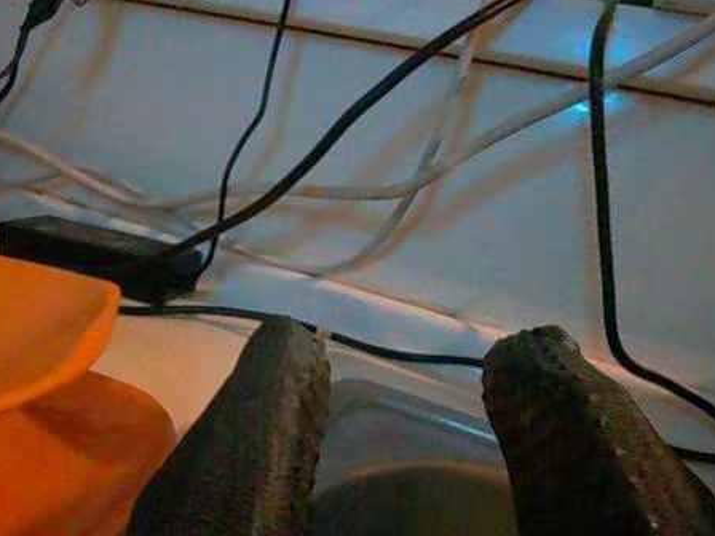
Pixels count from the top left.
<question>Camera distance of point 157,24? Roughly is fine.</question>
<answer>45 centimeters</answer>
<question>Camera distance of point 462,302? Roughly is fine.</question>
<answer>41 centimeters</answer>
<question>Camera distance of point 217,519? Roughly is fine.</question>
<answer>6 centimeters</answer>
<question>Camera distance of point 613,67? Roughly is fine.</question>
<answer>33 centimeters</answer>
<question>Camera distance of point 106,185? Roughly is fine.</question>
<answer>47 centimeters</answer>
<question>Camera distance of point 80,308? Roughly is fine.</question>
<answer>24 centimeters</answer>
